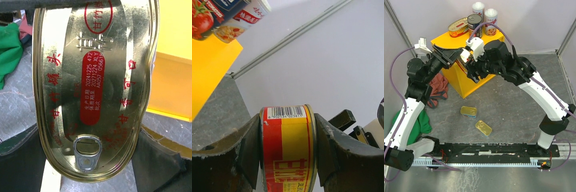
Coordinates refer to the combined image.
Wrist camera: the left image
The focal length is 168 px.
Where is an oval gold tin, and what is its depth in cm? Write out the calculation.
Position in the image: (90, 85)
Edges: (34, 91), (150, 91)
Apparent size = 150 − 34 = 116 px
True size ≈ 7.1 cm
Depth = focal length × true size / apparent size = 168 × 7.1 / 116 = 10.3 cm
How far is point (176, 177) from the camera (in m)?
0.065
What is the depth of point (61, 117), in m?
0.107
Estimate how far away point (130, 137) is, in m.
0.113
